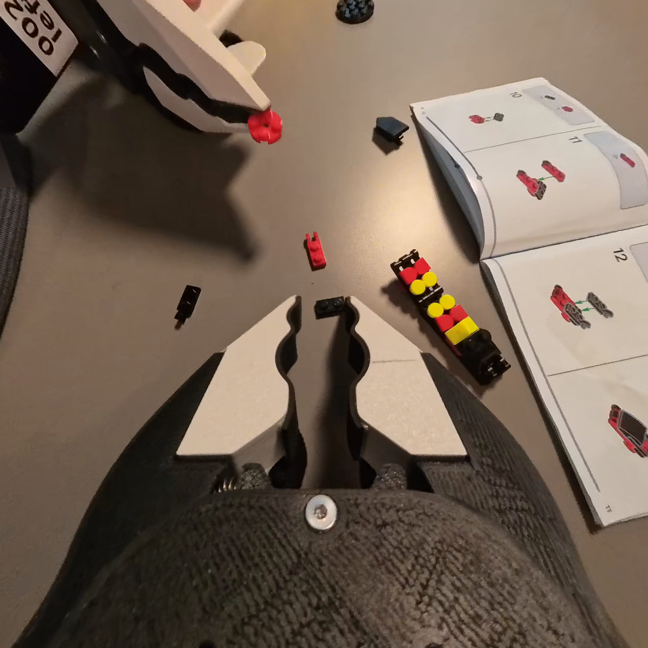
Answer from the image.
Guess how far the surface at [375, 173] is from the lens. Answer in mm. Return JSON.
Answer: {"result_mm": 183}
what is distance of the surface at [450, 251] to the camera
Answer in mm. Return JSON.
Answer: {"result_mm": 163}
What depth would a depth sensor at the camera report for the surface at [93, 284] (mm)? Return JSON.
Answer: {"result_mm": 166}
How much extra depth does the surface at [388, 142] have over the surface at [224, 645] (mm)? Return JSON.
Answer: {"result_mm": 153}
